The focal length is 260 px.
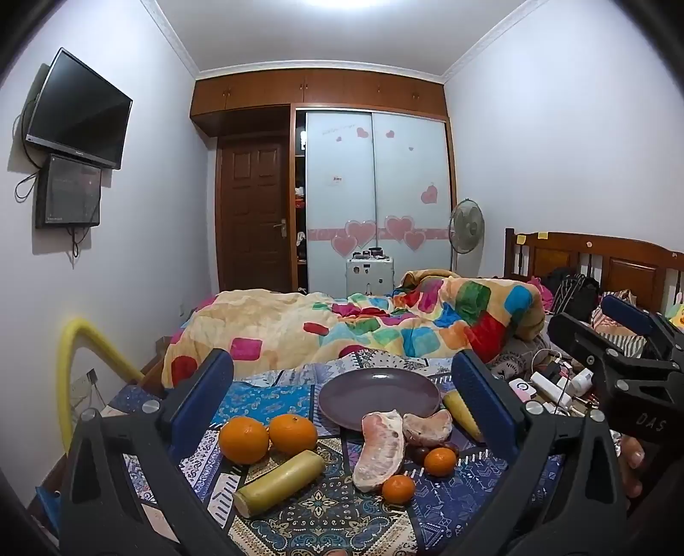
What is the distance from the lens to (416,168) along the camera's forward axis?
223.9 cm

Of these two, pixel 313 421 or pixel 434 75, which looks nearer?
pixel 313 421

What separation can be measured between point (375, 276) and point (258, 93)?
78.08 inches

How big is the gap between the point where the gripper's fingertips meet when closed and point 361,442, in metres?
0.255

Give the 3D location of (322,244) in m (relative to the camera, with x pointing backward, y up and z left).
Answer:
(-2.259, 0.269, 0.173)

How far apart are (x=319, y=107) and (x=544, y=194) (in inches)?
76.98

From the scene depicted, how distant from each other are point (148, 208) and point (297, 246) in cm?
129.1

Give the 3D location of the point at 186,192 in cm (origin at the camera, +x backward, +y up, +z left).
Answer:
(-203.3, 77.4, 144.6)

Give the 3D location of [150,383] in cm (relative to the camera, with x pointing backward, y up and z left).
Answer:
(-55.0, -30.6, 54.7)

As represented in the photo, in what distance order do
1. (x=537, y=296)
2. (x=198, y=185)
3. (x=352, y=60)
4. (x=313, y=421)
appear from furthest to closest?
(x=198, y=185)
(x=352, y=60)
(x=537, y=296)
(x=313, y=421)

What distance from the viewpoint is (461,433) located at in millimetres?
292

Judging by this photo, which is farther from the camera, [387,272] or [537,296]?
[387,272]

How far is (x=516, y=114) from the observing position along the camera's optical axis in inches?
50.12

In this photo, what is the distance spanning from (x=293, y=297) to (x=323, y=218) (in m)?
1.235

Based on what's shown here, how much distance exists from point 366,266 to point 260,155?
1.787 m

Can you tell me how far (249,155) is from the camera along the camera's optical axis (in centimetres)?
258.5

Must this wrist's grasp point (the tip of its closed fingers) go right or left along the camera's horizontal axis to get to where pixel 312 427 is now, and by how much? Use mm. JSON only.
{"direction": "left", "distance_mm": 39}

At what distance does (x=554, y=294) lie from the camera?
3.315 ft

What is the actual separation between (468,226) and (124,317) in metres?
2.421

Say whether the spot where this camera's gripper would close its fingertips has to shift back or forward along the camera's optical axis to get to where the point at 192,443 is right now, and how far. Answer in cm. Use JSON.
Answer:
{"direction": "back", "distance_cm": 6.3}

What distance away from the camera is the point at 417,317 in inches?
34.89

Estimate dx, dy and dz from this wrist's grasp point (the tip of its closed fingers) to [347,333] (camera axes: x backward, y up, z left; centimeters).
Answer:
(-61.4, -13.0, -1.4)

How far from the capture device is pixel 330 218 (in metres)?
2.239

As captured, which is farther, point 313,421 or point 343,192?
point 343,192

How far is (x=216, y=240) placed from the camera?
266.5 cm

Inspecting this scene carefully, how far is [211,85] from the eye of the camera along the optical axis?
5.977ft

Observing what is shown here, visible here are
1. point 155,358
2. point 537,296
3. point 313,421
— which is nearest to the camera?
point 313,421
